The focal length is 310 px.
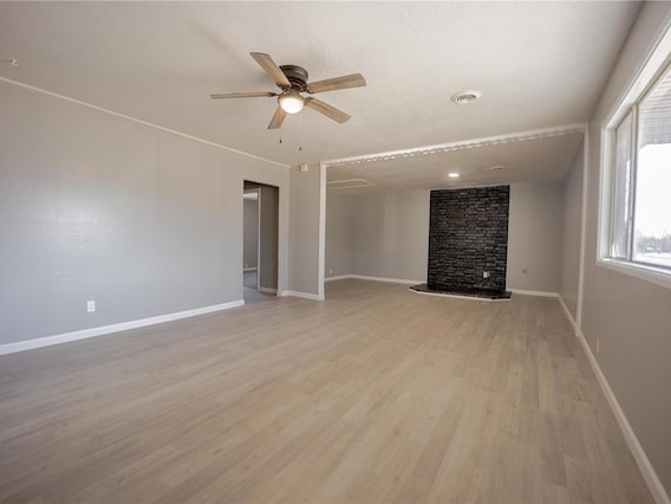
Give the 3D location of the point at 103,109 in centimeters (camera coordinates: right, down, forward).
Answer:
(-257, -157, 337)

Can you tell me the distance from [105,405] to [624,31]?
164 inches

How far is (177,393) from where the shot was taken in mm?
2223

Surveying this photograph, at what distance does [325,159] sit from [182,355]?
152 inches

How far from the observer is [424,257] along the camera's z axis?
26.7ft

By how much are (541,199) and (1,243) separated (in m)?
8.62

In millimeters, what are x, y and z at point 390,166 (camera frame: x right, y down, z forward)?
(984, -1542, 5588)

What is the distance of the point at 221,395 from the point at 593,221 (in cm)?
366

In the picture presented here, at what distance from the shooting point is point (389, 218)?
8.67 metres

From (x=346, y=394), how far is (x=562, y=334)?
3147 millimetres

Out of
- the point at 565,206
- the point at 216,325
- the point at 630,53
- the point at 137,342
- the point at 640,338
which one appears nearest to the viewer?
the point at 640,338

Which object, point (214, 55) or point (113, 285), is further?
point (113, 285)

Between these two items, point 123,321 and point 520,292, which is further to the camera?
point 520,292

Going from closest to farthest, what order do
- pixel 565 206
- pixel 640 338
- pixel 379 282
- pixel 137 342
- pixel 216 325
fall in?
pixel 640 338 < pixel 137 342 < pixel 216 325 < pixel 565 206 < pixel 379 282

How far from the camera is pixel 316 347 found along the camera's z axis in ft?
10.7

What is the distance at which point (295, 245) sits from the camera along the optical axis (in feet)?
19.8

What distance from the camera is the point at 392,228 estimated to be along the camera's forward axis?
8.63 m

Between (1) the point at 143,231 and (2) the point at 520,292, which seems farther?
(2) the point at 520,292

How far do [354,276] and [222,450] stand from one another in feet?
25.4

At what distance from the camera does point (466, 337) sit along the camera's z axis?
368 centimetres

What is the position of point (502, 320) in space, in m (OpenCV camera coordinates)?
(2.45, 1.00, 4.59)

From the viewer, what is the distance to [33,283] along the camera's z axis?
2.97 m

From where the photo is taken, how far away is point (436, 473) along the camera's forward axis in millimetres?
1501
